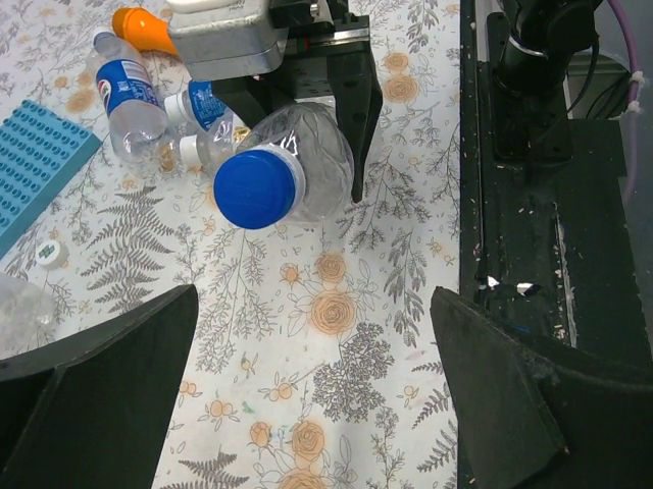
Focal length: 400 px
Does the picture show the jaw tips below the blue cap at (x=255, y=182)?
yes

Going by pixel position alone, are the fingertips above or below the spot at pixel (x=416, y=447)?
above

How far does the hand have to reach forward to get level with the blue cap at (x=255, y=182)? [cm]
3.2

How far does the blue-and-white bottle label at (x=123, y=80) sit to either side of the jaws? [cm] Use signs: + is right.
-21.0

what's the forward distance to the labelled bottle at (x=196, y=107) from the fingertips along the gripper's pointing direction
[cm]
28.7

